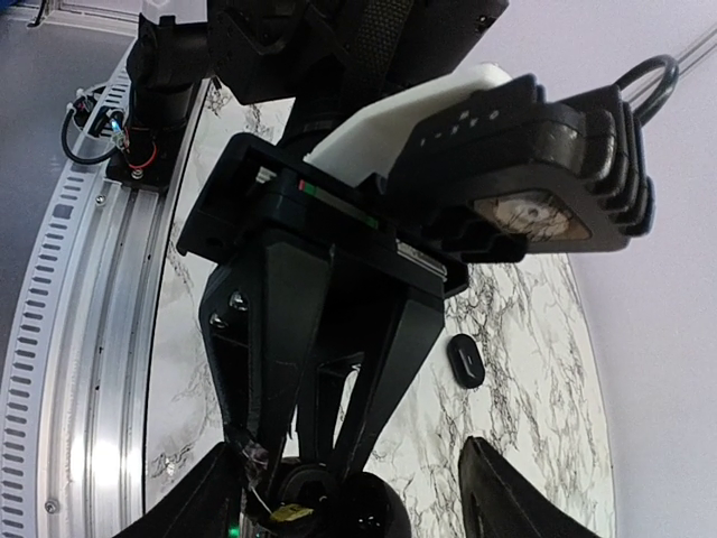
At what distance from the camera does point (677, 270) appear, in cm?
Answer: ~50.8 cm
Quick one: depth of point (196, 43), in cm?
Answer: ~27.6 cm
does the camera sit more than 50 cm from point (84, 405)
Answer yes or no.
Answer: No
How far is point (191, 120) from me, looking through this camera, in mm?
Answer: ~407 mm
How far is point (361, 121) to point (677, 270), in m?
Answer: ~0.706 m
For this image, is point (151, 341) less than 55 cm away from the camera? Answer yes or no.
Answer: Yes
